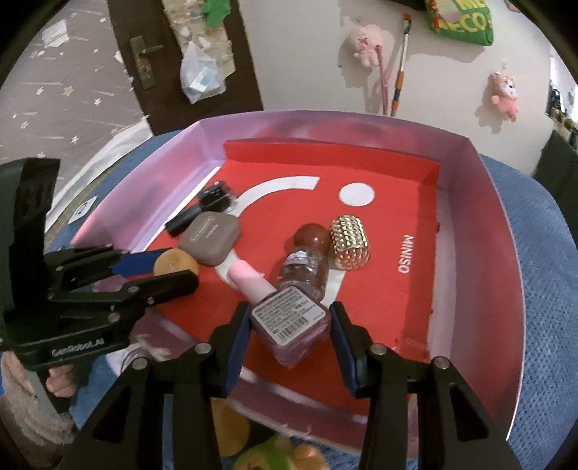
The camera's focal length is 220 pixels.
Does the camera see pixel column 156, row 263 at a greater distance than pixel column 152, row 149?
no
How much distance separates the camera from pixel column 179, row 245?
17.2 cm
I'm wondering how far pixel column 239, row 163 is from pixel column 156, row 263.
17.3 cm
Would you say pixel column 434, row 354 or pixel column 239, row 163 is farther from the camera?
pixel column 239, row 163
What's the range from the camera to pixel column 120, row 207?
18.4 cm
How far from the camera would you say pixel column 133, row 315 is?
9.4 cm
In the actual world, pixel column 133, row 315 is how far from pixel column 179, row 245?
8.8 cm
